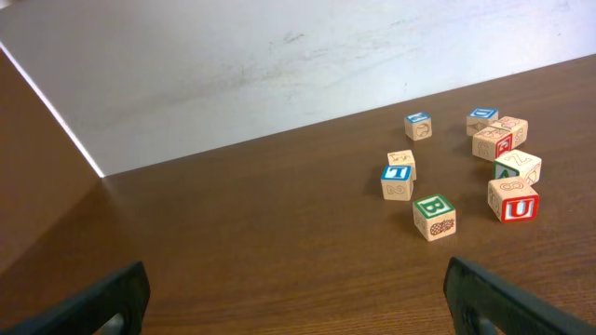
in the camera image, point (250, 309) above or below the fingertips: Below.
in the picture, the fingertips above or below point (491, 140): Below.
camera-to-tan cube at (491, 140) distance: 36.2 cm.
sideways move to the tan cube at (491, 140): 23.2 cm to the right.
